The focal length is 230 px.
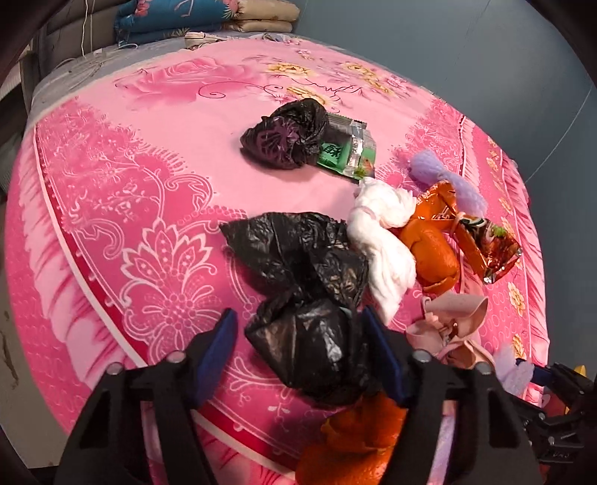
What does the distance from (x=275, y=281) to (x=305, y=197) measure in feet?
0.301

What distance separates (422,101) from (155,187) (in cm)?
80.0

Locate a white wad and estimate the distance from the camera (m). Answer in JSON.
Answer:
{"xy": [380, 238], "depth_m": 0.152}

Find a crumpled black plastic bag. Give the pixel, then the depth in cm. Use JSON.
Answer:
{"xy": [306, 298], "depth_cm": 11.1}

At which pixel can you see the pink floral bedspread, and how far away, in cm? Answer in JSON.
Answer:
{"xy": [149, 186], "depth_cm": 15.3}

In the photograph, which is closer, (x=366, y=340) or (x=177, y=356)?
(x=177, y=356)

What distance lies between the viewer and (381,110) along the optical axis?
0.378 meters

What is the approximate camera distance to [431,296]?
0.166 m

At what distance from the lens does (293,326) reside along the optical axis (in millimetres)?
91

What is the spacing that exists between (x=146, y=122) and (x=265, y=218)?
22.1cm

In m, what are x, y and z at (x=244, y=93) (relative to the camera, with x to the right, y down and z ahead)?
(-0.085, -0.254, 0.291)

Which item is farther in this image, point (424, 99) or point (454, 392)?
point (424, 99)

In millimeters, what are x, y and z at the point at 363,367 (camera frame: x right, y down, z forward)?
(28, 49, 87)

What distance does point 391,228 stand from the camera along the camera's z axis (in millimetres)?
186

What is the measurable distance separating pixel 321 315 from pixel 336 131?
0.197 meters

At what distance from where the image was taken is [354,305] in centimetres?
11.2

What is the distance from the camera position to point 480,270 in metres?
0.164

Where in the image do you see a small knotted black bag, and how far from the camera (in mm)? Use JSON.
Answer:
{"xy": [287, 137], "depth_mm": 173}

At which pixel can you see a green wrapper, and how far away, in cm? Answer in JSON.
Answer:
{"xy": [343, 149], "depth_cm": 21.2}

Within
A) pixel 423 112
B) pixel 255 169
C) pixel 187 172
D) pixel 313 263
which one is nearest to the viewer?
pixel 313 263

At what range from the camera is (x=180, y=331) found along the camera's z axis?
107 millimetres

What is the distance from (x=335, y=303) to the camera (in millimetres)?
104
